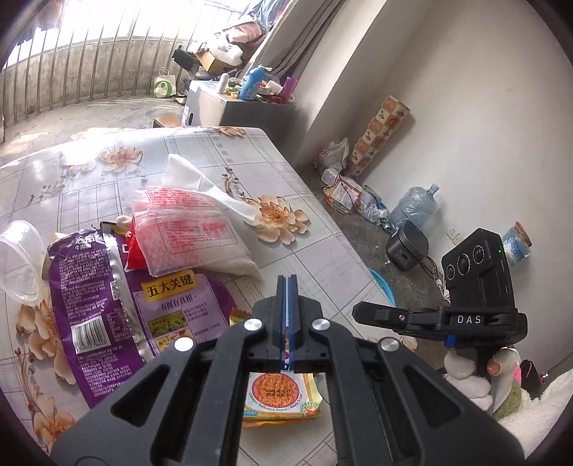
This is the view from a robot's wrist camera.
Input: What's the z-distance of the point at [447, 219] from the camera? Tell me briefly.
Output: The depth is 141.2 cm.
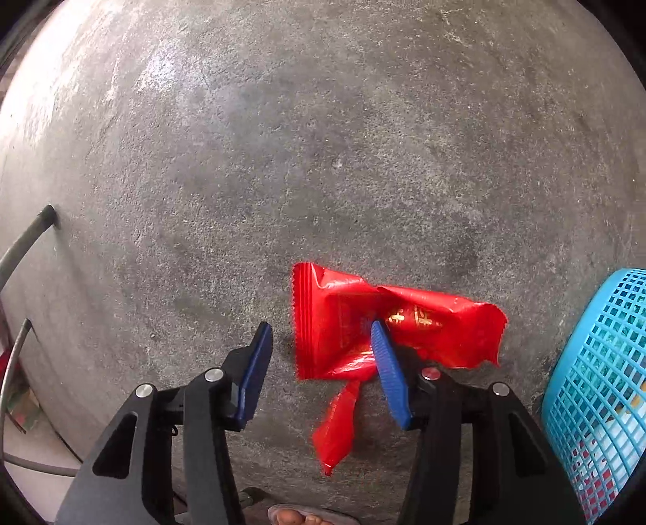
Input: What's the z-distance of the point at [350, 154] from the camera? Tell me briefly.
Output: The depth is 12.6 cm.
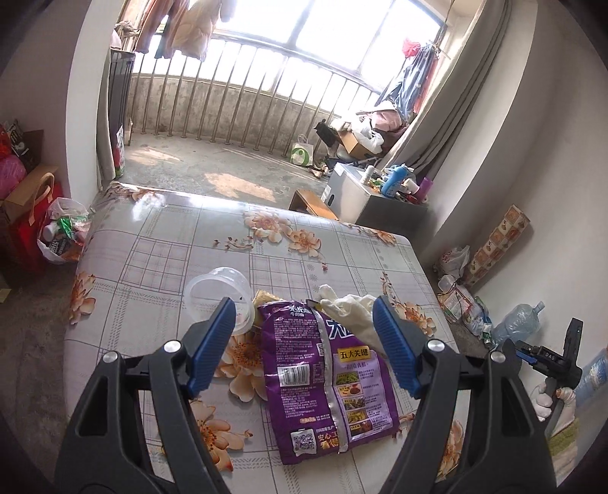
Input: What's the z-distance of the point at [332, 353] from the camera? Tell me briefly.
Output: The depth is 27.0 cm.
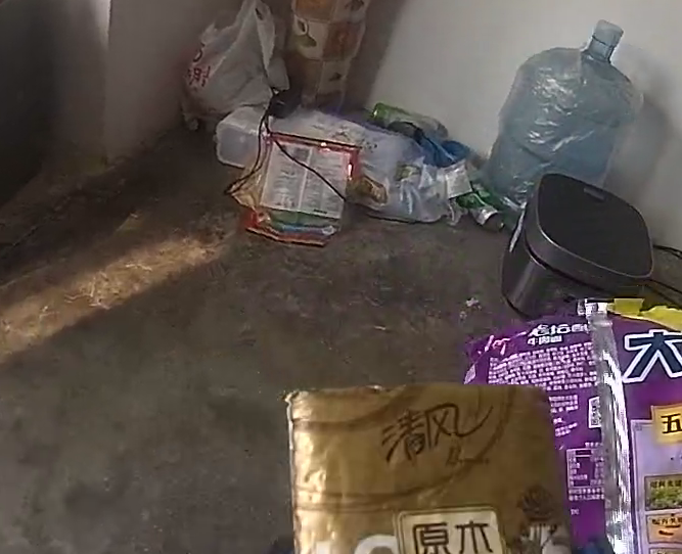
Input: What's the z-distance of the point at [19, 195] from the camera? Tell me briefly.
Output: The depth is 118.6 cm.
